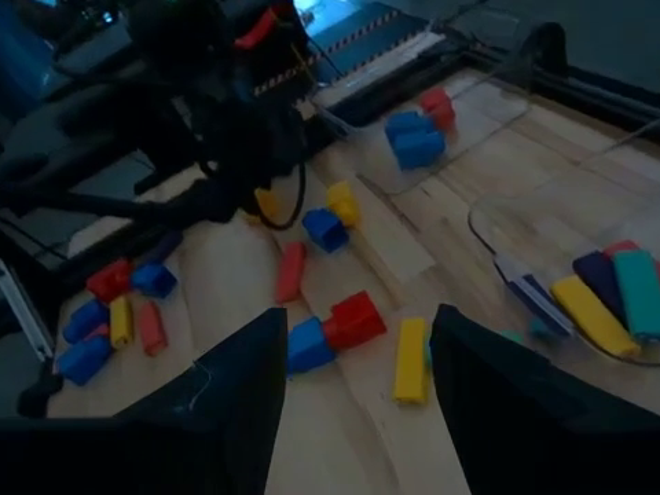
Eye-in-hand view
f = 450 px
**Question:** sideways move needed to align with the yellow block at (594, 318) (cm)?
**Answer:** 19.6cm to the right

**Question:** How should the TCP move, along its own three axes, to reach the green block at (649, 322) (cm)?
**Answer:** 21.5cm to the right, 9.8cm down, 17.0cm forward

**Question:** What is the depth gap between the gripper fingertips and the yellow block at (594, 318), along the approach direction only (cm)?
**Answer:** 19.8cm

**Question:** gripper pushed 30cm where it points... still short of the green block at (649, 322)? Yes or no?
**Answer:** no

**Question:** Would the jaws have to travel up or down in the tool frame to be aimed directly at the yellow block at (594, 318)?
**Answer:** down

